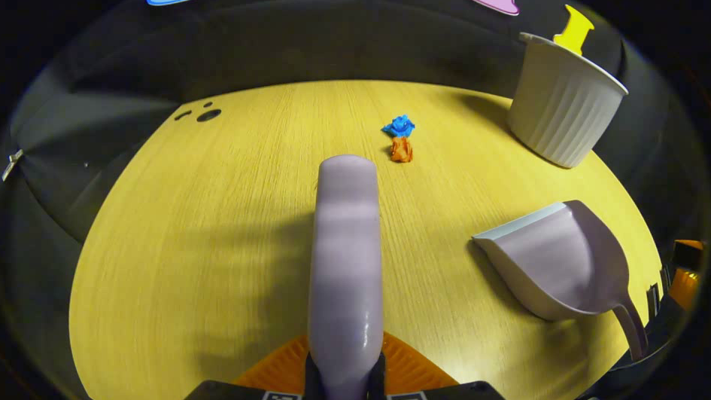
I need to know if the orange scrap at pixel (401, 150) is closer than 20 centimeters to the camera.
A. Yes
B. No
B
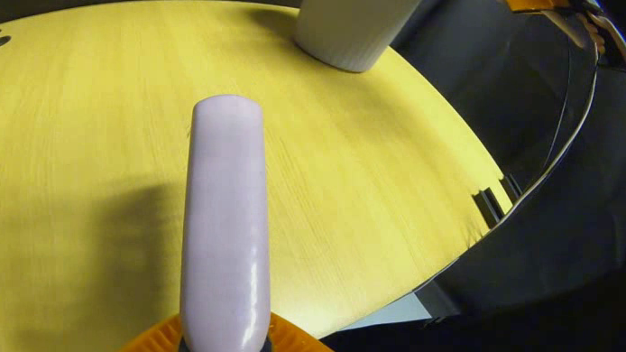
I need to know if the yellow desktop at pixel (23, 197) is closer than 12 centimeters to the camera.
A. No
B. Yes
A
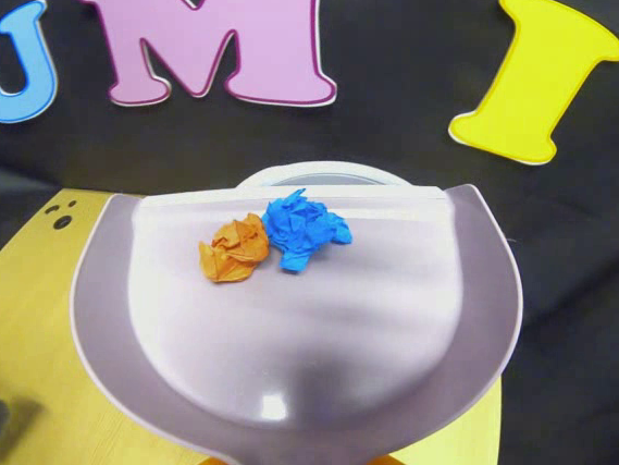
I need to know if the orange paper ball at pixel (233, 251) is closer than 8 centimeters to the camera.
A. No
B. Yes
A
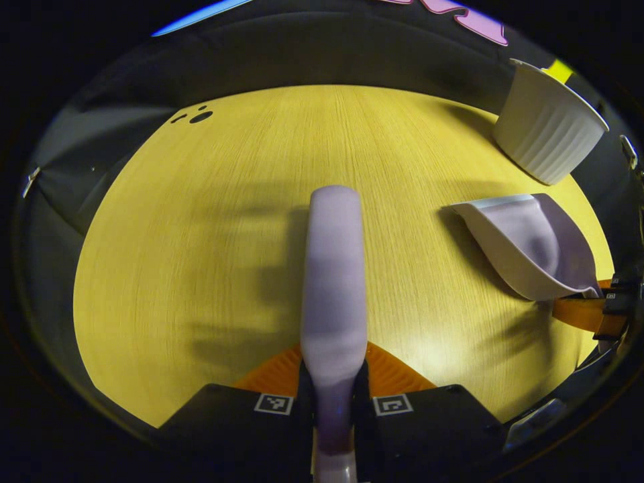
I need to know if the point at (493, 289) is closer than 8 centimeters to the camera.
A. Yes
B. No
B
